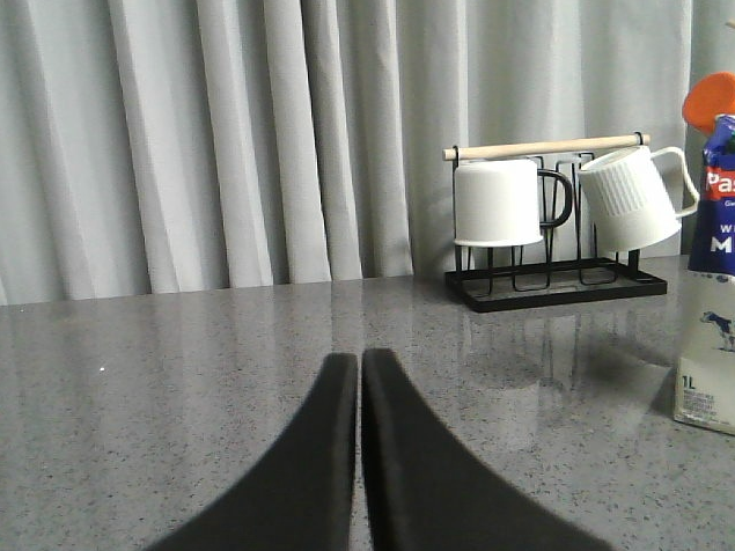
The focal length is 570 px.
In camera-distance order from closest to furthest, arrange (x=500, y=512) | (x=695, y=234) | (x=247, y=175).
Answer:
1. (x=500, y=512)
2. (x=695, y=234)
3. (x=247, y=175)

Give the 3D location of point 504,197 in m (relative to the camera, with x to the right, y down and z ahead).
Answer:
(0.141, -0.081, 0.584)

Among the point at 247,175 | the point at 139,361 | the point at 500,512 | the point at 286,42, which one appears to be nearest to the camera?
the point at 500,512

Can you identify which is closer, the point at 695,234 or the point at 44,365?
the point at 695,234

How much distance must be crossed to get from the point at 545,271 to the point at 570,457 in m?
0.417

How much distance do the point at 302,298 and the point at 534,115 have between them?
38.4 centimetres

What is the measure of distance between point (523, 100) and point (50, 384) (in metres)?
0.628

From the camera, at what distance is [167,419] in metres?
0.435

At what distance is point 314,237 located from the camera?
771 millimetres

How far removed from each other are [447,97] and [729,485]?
553 mm

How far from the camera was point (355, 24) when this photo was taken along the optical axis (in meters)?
0.734

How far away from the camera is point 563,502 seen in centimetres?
31.9

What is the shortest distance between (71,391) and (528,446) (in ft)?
1.232

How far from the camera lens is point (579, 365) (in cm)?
48.8

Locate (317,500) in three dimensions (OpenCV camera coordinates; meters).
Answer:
(-0.006, 0.026, 0.067)

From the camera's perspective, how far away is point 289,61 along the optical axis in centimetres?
70.4

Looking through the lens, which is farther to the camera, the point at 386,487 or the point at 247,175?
the point at 247,175

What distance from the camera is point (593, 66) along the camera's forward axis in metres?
0.739

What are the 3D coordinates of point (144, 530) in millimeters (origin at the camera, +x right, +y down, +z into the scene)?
(-121, 138, 317)

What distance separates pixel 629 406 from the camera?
0.417 metres

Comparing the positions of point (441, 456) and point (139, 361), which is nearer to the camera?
point (441, 456)

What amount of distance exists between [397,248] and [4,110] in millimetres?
532

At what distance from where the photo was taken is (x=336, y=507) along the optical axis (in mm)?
68
